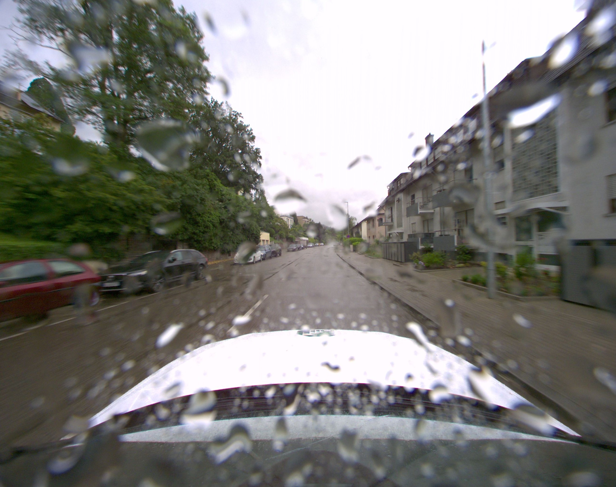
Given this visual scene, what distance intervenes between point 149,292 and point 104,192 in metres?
4.76

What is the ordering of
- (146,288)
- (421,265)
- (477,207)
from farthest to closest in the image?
1. (477,207)
2. (421,265)
3. (146,288)

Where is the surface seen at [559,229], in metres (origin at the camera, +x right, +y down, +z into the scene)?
(8.71, -0.44, 8.12)

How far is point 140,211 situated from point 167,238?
5.21m

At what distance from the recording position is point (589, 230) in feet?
25.5

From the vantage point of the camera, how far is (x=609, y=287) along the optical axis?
4.31 m

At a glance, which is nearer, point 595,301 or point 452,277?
point 595,301

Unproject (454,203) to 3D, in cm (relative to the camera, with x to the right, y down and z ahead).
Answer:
(910, -246, 1473)

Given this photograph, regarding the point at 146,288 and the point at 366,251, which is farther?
the point at 366,251

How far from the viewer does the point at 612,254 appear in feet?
14.0

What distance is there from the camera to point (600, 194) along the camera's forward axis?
744 cm

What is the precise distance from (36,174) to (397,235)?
27.0 metres

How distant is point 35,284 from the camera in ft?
17.1

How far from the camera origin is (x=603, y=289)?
443cm

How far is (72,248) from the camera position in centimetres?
894

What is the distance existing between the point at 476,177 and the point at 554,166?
528 centimetres

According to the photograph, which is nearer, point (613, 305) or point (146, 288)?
point (613, 305)

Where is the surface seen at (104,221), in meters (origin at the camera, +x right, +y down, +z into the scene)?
(-8.85, -0.86, 9.80)

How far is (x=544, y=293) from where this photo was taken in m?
5.64

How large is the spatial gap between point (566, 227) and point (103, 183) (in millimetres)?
17814

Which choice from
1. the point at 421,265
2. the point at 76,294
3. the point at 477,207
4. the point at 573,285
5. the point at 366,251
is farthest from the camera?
the point at 366,251

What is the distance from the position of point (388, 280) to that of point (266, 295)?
497cm

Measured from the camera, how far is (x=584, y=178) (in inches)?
307
